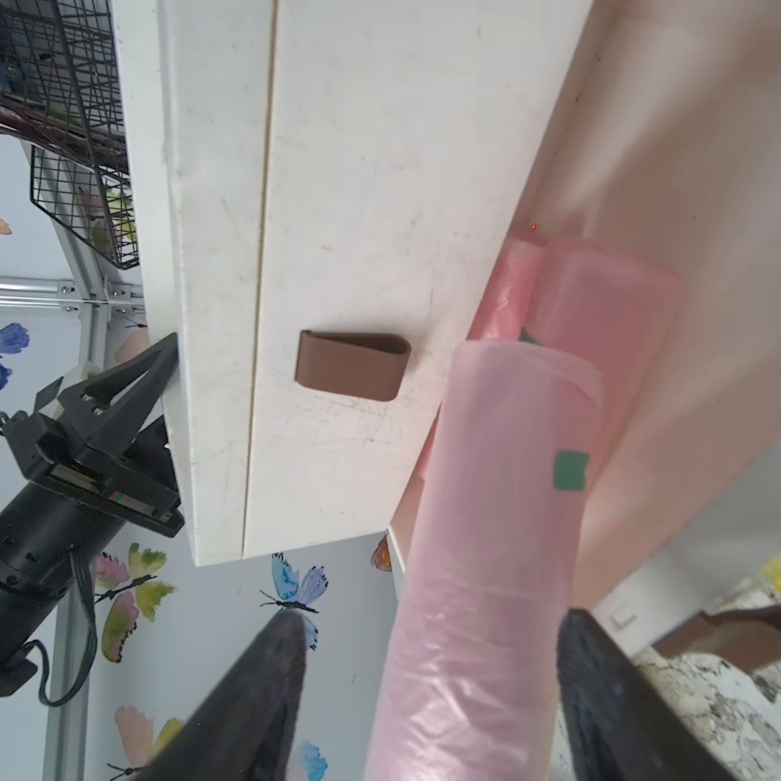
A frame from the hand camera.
How far to the side of the end effector does the pink roll near <468, 690> lie, in cm?

1.1 centimeters to the right

In the wrist camera, up or down from the end effector centerline, how far is the pink roll near <468, 690>, in cm?

1.6 centimeters down

